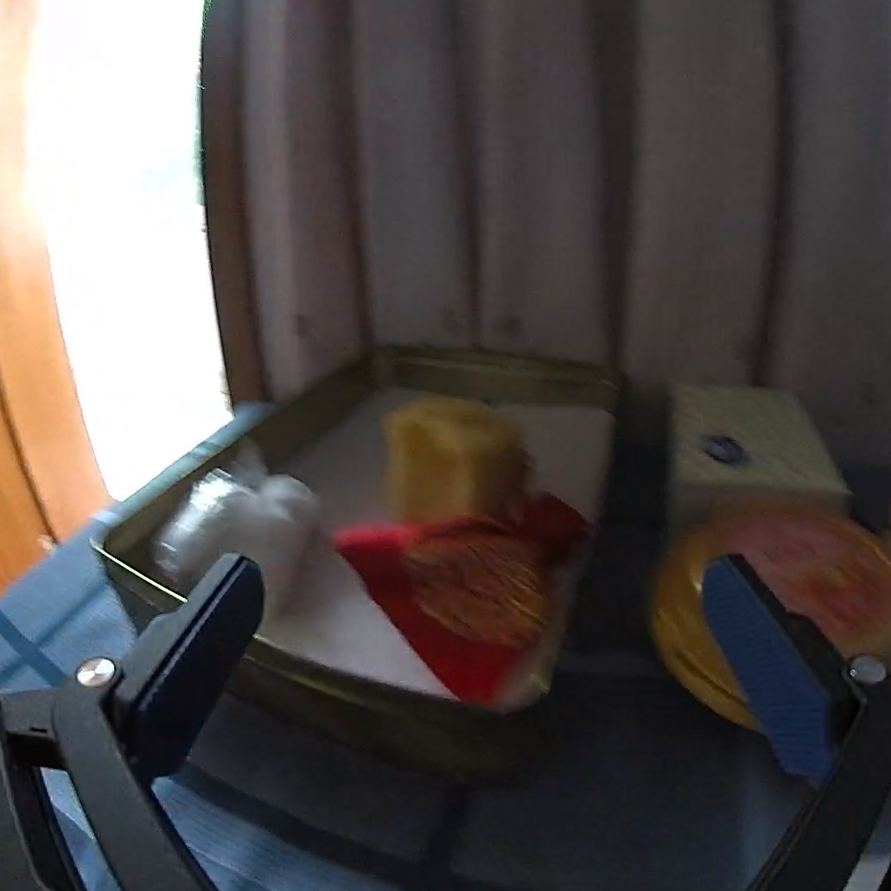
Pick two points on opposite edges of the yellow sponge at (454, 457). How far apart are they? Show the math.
True span ≈ 6.9 cm
Edges: (387, 461), (527, 453)
Span in pixels = √((527 − 387)² + (461 − 453)²) = 140 px
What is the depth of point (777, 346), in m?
0.32
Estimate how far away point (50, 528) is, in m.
0.86
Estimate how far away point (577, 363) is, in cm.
37.0
